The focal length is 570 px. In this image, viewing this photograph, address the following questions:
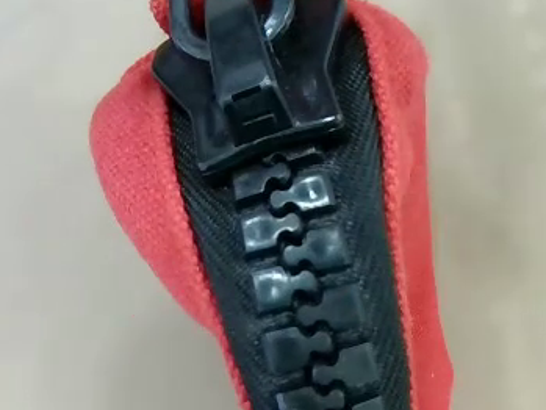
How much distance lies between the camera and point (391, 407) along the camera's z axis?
0.08 meters

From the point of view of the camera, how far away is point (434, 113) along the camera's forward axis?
0.547 feet

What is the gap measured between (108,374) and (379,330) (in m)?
0.14

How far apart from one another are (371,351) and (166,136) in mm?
45

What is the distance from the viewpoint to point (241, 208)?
0.08 meters

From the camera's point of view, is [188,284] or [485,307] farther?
[485,307]

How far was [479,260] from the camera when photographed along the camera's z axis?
0.569 feet

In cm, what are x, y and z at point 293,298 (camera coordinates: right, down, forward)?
(0.3, 1.3, 7.7)

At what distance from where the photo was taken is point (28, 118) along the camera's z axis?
175mm

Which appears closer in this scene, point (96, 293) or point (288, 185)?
point (288, 185)

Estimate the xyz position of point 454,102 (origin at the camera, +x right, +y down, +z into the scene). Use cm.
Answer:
(5.5, -3.2, 16.6)

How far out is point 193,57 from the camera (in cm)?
9.1

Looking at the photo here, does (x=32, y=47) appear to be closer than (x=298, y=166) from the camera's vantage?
No

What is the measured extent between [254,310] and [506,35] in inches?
5.13

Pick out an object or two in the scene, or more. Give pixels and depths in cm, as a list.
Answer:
- chunky black zipper (310, 327): 7.7 cm

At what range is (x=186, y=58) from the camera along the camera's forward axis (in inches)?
3.61

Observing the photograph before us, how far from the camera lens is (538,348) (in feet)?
0.58

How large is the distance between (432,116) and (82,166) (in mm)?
111
